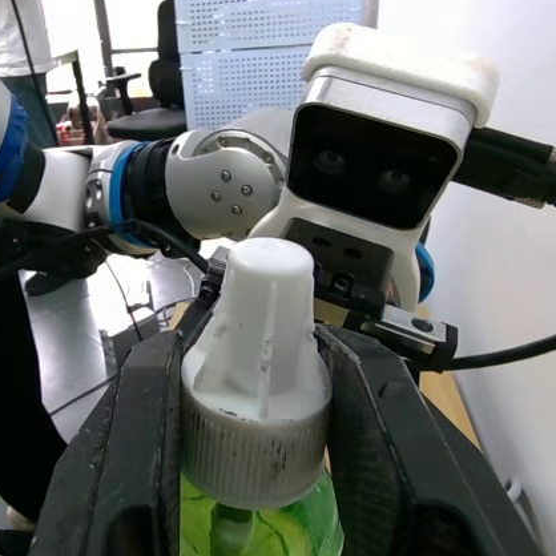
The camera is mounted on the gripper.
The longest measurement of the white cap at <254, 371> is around 47 millimeters.
